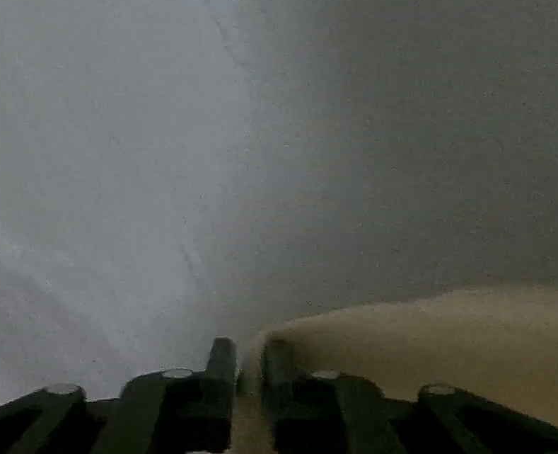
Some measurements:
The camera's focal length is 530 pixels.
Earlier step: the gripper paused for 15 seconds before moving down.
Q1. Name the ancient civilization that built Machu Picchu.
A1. The Inca

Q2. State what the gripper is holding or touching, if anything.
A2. The gripper's black fingers appear to be pinching the edge of a tan, cloth-like item.

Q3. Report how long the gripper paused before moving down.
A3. The gripper paused for 15 seconds.

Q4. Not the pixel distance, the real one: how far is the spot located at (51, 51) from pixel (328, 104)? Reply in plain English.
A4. It's about 88 mm.

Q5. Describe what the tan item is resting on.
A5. The tan item is resting on a greyish surface.

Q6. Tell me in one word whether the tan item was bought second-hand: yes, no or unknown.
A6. Unknown

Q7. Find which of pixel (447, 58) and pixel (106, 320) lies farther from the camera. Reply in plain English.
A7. Pixel (106, 320) lies farther out.

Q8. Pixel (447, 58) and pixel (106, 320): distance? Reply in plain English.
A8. They're about 138 mm apart.

